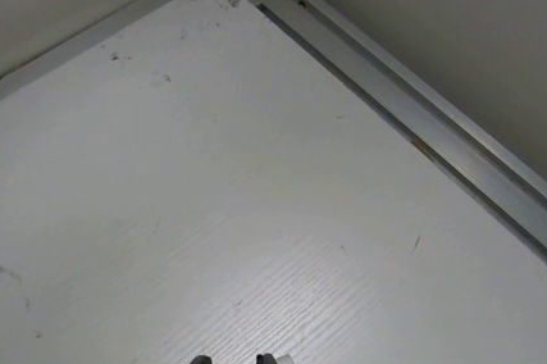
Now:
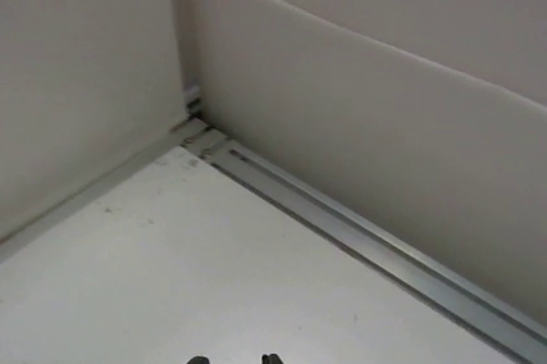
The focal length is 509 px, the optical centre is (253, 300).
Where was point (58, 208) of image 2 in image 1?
[54, 48]
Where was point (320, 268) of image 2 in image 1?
[380, 167]
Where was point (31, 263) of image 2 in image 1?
[13, 120]
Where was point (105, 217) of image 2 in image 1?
[111, 66]
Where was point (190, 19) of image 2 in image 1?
out of view
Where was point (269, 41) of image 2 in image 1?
out of view
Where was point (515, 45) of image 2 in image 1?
out of view
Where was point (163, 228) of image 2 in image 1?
[182, 90]
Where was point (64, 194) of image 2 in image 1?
[64, 30]
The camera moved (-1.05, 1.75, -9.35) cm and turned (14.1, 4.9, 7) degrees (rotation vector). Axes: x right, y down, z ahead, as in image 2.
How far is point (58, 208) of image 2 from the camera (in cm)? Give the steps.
Match in image 1: (54, 48)
Lens distortion: small
Without the rotation = (54, 48) rotated by (-14.1, -4.9, -7) degrees = (-1, 210)
Disparity in x = -1 - 58 = -59 px
Pixels from centre = -1 - 253 = -254 px
Depth = (focal length * move right - pixels from centre * move ahead) / disparity = (509 * (-1.05) - (-254) * (-9.35)) / (-59) = (-534.45 - 2374.9) / (-59) = -2909.35 / (-59) = 49.3 cm
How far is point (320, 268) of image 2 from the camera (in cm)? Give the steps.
Match in image 1: (380, 167)
Lens distortion: small
Without the rotation = (380, 167) rotated by (-14.1, -4.9, -7) degrees = (322, 285)
Disparity in y = 285 - 268 = 17 px
Pixels from centre = 285 - 300 = -15 px
Depth = (focal length * move down - pixels from centre * move ahead) / disparity = (509 * 1.75 - (-15) * (-9.35)) / 17 = (890.75 - 140.25) / 17 = 750.5 / 17 = 44.1 cm
